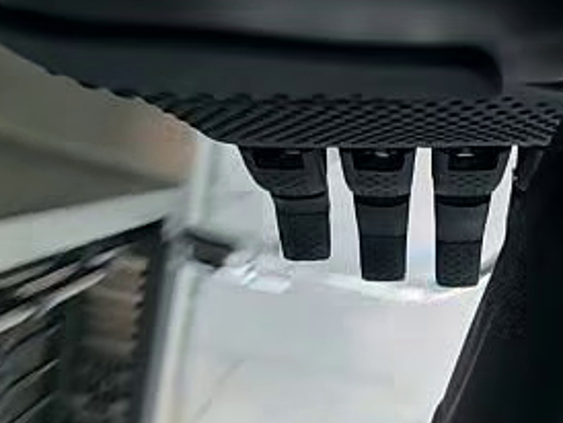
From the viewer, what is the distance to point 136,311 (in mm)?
544

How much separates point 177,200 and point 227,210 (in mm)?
52

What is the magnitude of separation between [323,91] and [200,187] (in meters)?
0.53

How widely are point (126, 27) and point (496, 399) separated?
5.4cm

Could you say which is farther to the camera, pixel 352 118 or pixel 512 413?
pixel 352 118

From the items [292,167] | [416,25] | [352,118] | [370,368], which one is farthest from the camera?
[370,368]

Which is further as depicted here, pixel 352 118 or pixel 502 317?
pixel 352 118

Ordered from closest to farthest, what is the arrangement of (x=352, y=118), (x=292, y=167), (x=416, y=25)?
(x=416, y=25)
(x=352, y=118)
(x=292, y=167)

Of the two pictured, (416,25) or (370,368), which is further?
(370,368)

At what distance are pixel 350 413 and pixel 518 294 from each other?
694 mm

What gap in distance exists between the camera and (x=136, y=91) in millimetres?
77

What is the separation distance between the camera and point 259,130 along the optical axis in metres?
0.10

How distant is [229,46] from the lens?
6.7 cm

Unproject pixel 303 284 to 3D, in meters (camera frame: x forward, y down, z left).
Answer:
(0.693, 0.082, -0.024)

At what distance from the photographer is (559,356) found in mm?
55

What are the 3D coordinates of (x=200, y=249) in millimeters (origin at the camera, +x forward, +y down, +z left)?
(569, 35, 68)

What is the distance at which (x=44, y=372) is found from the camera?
1.754 feet

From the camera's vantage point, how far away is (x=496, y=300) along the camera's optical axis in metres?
0.06

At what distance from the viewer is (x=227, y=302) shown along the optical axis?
70.1cm

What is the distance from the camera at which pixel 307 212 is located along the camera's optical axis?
0.17m

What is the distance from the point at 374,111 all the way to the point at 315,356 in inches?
25.42

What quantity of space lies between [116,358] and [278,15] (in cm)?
52.6

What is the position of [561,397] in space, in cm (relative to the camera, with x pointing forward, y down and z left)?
(5.6, 1.8, -2.7)
